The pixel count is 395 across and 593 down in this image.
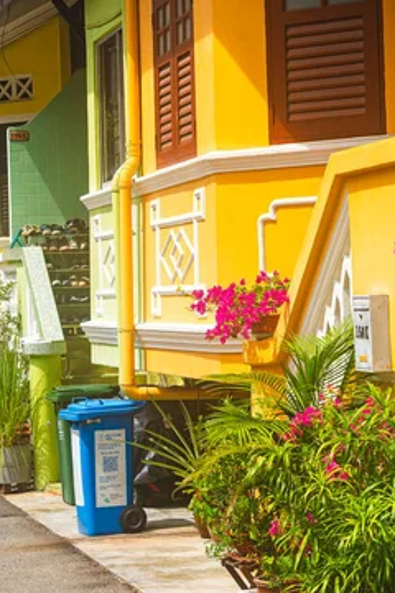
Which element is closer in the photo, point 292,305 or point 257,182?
point 292,305

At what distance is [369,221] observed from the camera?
26.0 feet

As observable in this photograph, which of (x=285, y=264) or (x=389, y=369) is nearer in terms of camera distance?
(x=389, y=369)

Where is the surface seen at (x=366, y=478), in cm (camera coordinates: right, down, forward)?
(77, 83, 702)

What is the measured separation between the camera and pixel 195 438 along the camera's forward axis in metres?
9.07

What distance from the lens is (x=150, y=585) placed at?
11.0 m

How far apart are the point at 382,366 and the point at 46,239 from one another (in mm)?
10375

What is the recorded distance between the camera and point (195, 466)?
8.75 meters

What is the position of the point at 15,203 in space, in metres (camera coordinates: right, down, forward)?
(-2.19, -1.12, 18.37)

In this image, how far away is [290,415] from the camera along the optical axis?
323 inches

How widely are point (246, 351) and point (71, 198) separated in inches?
360

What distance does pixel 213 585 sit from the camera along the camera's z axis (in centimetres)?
1088

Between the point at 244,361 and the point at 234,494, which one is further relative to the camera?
the point at 244,361

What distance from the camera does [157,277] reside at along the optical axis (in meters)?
12.8

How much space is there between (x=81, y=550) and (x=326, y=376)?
194 inches

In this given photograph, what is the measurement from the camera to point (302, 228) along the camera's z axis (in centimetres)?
1089

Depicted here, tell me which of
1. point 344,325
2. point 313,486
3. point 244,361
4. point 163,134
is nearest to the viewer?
point 313,486

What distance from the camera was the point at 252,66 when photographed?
11.1 meters

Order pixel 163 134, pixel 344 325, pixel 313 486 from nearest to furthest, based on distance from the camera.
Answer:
pixel 313 486 → pixel 344 325 → pixel 163 134

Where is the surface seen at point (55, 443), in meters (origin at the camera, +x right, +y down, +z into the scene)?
(-1.58, 1.63, 16.96)

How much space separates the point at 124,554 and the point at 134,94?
386 centimetres

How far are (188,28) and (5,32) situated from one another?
26.5 feet

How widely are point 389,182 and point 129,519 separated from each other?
21.6 feet
